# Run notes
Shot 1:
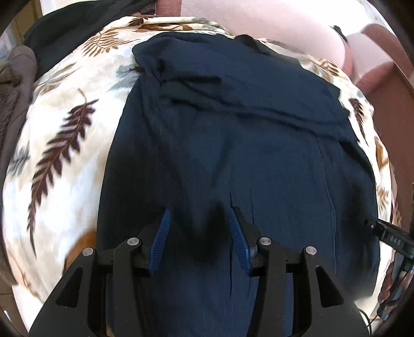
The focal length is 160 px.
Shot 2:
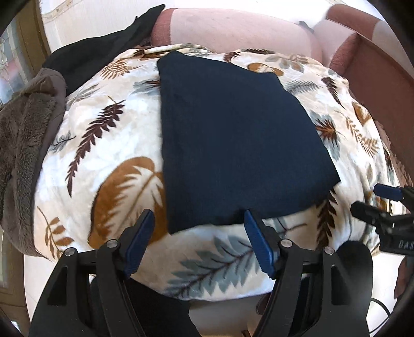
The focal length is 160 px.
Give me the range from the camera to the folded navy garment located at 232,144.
15.5 cm.
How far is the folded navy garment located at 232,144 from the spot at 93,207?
18.5 cm.
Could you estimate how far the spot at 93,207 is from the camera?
16.8 cm.
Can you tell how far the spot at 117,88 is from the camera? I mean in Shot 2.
32.0 cm.
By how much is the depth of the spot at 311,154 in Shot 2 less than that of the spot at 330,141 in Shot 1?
5.6 cm.
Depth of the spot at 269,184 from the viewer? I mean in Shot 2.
13.3 cm.
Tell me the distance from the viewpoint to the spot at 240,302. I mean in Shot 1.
10.7 cm.
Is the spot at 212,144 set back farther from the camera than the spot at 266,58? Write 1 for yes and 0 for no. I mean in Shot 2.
0
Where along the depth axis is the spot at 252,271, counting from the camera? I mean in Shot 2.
14.7 cm.
